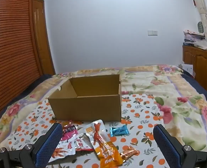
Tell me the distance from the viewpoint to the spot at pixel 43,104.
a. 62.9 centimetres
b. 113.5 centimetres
a. 62.9 centimetres
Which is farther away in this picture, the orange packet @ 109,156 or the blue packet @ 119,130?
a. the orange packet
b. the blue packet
b. the blue packet
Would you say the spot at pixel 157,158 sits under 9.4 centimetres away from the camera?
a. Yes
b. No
b. No
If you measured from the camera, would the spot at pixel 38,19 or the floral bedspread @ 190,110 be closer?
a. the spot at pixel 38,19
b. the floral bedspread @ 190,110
b. the floral bedspread @ 190,110
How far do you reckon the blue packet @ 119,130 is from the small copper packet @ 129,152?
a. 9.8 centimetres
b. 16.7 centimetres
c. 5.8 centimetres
a. 9.8 centimetres
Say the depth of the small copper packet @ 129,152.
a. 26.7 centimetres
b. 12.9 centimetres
a. 26.7 centimetres
